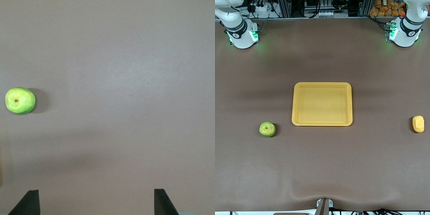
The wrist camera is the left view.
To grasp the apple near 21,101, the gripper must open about 8.2 cm.
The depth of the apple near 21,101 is 55.1 cm.
